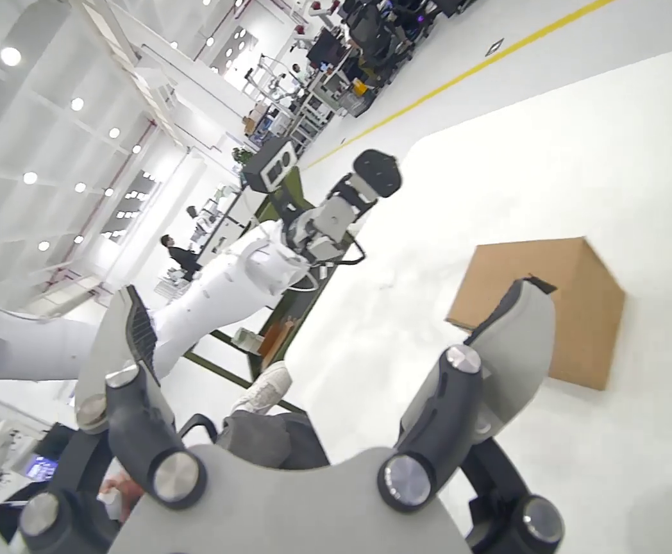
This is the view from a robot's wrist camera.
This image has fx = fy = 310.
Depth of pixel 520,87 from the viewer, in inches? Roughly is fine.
About 60 inches.
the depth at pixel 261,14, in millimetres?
About 5147 millimetres.
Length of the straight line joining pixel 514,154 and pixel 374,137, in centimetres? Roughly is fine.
About 291 centimetres.
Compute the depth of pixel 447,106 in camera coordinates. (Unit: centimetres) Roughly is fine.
About 210 centimetres.
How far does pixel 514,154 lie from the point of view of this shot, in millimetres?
About 425 millimetres.
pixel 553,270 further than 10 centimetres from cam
Yes.
